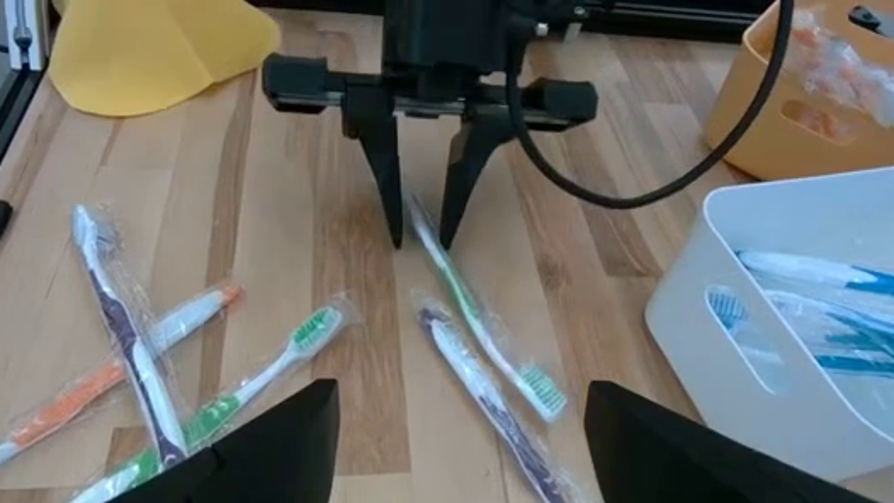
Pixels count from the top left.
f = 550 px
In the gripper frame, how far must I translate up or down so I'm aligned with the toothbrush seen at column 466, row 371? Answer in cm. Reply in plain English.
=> You'd move 7.3 centimetres down.
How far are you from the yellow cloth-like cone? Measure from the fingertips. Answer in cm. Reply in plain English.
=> Estimated at 37.1 centimetres.
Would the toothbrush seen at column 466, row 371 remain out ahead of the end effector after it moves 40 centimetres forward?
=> no
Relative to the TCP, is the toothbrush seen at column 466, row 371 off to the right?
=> yes
